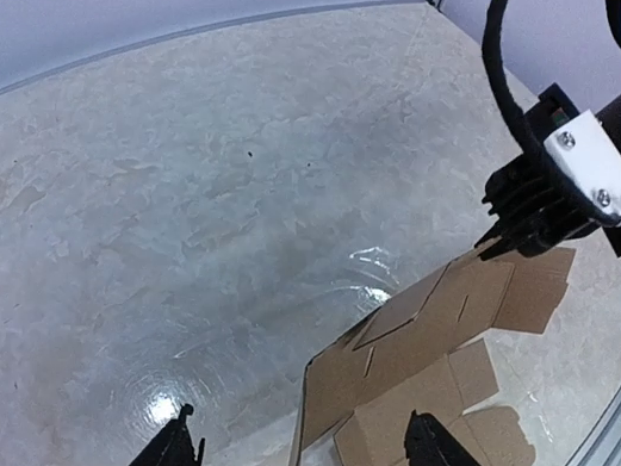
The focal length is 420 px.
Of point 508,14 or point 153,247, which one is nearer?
point 153,247

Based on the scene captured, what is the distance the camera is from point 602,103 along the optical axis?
0.60m

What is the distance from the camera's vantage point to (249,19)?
0.60 m

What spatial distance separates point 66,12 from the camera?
1.411 ft

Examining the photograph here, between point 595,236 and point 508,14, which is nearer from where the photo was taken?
point 595,236

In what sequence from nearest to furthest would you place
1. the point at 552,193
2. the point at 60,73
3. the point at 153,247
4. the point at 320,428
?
1. the point at 552,193
2. the point at 320,428
3. the point at 153,247
4. the point at 60,73

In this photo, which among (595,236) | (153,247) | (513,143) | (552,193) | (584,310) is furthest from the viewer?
(513,143)

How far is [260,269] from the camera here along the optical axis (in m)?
0.38

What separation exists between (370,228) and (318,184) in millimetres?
71

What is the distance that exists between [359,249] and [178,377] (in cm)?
20.6

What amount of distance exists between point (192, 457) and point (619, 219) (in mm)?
159

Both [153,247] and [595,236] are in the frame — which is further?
[595,236]

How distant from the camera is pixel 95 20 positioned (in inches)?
18.49

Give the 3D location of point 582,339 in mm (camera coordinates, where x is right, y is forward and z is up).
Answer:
(313, 404, -122)

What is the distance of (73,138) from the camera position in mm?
408

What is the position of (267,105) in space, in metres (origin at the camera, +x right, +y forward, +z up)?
(-0.051, 0.490, 0.153)

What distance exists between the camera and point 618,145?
0.546ft

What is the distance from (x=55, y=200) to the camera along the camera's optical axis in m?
0.37

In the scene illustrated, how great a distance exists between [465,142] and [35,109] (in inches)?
21.84

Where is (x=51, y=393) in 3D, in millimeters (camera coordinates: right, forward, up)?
(-206, 277, -130)

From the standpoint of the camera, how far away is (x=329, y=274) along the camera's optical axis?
1.269 feet

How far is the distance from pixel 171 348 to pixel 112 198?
16.3cm

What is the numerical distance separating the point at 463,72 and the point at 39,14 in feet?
2.09
